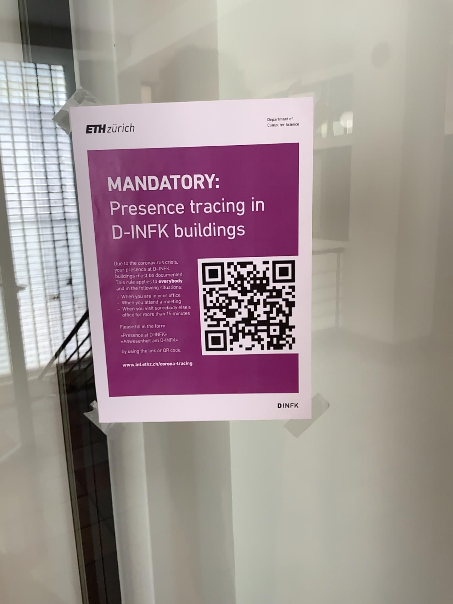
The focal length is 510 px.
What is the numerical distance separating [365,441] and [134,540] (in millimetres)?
514

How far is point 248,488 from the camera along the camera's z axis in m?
1.20

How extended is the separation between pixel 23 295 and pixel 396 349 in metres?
0.81

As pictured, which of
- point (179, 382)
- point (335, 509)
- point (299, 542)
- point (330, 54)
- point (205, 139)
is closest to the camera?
point (205, 139)

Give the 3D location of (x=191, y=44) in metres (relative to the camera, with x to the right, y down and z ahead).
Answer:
(-0.07, -0.47, 0.96)

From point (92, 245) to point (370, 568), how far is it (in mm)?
941

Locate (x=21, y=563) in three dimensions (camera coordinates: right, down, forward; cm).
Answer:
(-56, 73, 138)

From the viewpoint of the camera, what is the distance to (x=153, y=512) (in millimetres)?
1015

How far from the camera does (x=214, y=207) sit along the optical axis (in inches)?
17.9

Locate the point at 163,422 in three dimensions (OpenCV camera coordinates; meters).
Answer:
(-0.12, 0.24, 0.97)

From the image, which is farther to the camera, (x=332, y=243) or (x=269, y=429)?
(x=269, y=429)

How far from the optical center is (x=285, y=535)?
1157 millimetres

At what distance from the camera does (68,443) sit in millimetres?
991

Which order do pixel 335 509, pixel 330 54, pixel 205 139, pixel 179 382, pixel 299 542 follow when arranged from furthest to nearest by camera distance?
pixel 299 542 → pixel 335 509 → pixel 330 54 → pixel 179 382 → pixel 205 139

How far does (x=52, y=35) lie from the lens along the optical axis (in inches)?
33.1

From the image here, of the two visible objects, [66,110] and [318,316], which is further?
[318,316]

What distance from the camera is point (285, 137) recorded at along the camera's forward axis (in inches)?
17.6

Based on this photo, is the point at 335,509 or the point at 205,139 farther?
the point at 335,509

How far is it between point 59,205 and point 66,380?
34cm

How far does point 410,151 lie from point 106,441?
31.0 inches

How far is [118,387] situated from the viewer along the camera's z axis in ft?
1.61

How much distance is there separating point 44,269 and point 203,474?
571 millimetres

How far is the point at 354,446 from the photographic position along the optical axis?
40.1 inches
